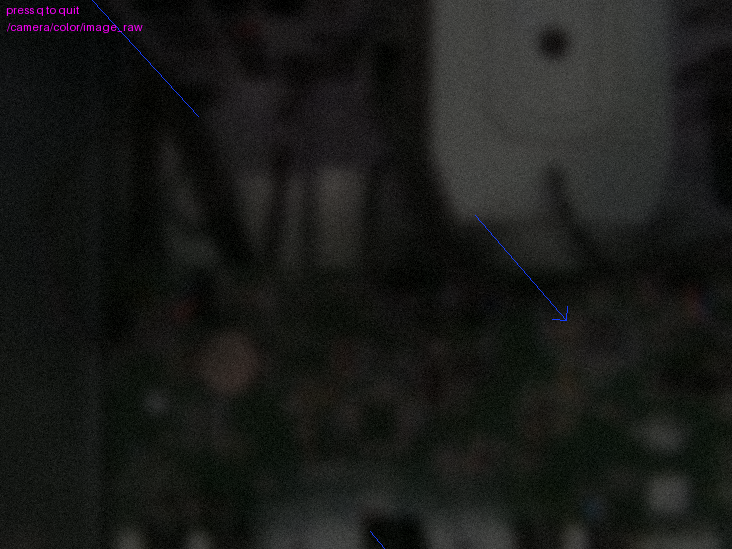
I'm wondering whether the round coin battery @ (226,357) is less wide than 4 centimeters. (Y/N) Y
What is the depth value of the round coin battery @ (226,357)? Seen from the camera, the round coin battery @ (226,357) lies at a depth of 19.9 centimeters.
